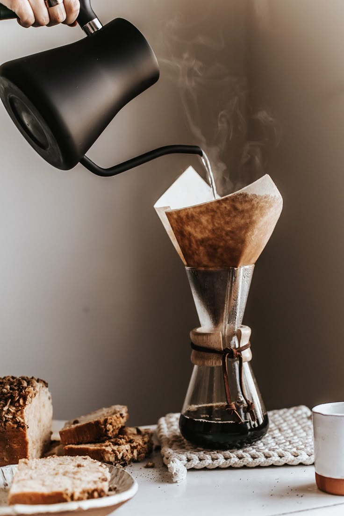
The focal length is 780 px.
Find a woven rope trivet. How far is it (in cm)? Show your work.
Pixel: (261, 453)
Edge pixels: (162, 453), (312, 437)
Size in pixels = √((312 − 162)² + (453 − 437)²) = 151 px
Physical size ≈ 17.5 cm
Depth = focal length × physical size ÷ size in pixels = 780 × 17.5 ÷ 151 = 90.4 cm
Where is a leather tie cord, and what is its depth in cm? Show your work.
Pixel: (225, 372)
Edge pixels: (220, 349), (253, 420)
Size in pixels = √((253 − 220)² + (420 − 349)²) = 78 px
Physical size ≈ 9.0 cm
Depth = focal length × physical size ÷ size in pixels = 780 × 9.0 ÷ 78 = 90.0 cm
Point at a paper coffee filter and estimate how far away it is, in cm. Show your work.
Pixel: (219, 221)
Edge pixels: (160, 218), (275, 222)
Size in pixels = √((275 − 160)² + (222 − 218)²) = 115 px
Physical size ≈ 13.2 cm
Depth = focal length × physical size ÷ size in pixels = 780 × 13.2 ÷ 115 = 89.5 cm
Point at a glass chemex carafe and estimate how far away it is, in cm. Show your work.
Pixel: (221, 364)
Edge pixels: (219, 268), (224, 447)
Size in pixels = √((224 − 219)² + (447 − 268)²) = 179 px
Physical size ≈ 20.9 cm
Depth = focal length × physical size ÷ size in pixels = 780 × 20.9 ÷ 179 = 91.1 cm
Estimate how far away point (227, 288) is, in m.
0.901
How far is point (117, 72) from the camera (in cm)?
80.1
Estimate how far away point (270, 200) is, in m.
0.876
